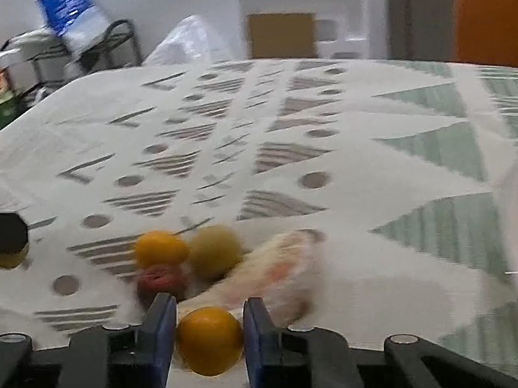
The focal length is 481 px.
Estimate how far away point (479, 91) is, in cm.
35.4
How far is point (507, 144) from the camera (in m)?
0.280
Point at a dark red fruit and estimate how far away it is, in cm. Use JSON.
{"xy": [162, 279], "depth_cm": 22.7}
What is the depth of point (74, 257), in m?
0.269
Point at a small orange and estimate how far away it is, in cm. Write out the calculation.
Pixel: (209, 340)
Edge pixels: (209, 306), (209, 377)
Apparent size = 377 - 306 = 71 px
Physical size ≈ 1.9 cm
Depth = focal length · physical size / apparent size = 481 · 1.9 / 71 = 12.9 cm
